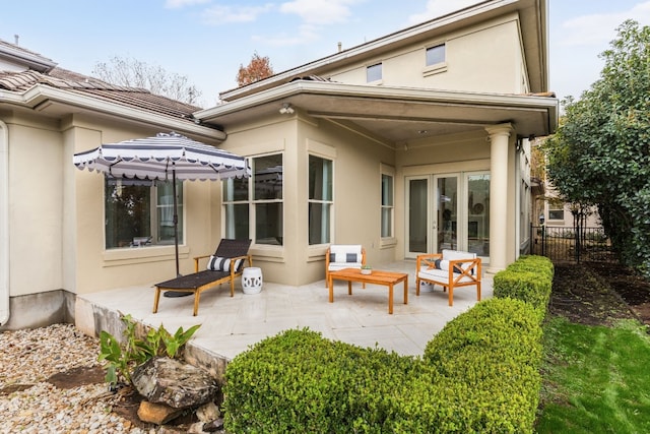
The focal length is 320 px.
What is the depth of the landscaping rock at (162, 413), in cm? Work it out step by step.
Edges: (139, 405), (180, 414)
Physical size ≈ 35.7 cm
Apparent size = √((180 − 139)² + (414 − 405)²) = 42 px
Depth = focal length × physical size / apparent size = 320 × 35.7 / 42 = 272.0 cm
